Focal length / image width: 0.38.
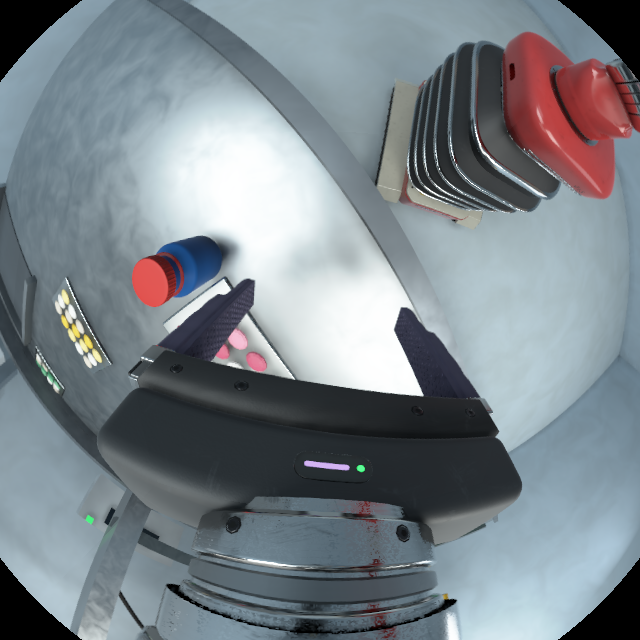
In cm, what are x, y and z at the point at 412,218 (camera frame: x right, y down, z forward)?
(43.6, -47.8, 100.7)

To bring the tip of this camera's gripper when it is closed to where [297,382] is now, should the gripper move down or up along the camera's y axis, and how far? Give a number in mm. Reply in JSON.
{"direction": "down", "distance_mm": 34}

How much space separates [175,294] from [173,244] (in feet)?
0.167

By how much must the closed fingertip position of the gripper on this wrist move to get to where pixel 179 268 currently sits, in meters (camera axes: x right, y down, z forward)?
(-0.139, -0.036, -0.011)

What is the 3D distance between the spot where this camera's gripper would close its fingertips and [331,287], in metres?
0.086

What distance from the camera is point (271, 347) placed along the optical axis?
318 millimetres

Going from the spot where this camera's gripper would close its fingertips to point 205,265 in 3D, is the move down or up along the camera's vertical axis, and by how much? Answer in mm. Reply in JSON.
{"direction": "up", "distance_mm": 45}

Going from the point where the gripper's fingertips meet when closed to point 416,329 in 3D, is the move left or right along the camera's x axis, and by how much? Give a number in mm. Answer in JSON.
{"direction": "right", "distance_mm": 64}

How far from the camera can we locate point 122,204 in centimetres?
24.0

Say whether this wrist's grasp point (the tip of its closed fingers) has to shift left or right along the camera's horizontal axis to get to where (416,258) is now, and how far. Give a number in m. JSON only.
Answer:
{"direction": "right", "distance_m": 0.100}

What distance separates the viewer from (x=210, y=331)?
12.2 cm

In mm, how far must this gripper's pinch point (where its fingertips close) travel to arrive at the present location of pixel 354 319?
106

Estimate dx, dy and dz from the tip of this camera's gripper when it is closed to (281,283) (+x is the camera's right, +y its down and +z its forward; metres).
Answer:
(-0.053, -0.032, 0.081)

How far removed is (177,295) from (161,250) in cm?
5.0

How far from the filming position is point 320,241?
266 mm

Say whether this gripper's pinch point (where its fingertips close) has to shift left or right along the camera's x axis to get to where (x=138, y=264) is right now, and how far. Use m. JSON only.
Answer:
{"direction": "left", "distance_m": 0.169}

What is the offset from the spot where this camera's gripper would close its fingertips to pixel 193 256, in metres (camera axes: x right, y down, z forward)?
(-0.132, -0.050, 0.003)

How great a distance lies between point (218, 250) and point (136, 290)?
11.3 centimetres

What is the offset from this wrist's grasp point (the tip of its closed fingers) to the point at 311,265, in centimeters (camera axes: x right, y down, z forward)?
(-1.6, -5.1, 7.1)

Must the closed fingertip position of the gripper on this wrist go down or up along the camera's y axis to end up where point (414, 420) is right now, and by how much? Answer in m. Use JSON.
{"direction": "down", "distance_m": 0.045}
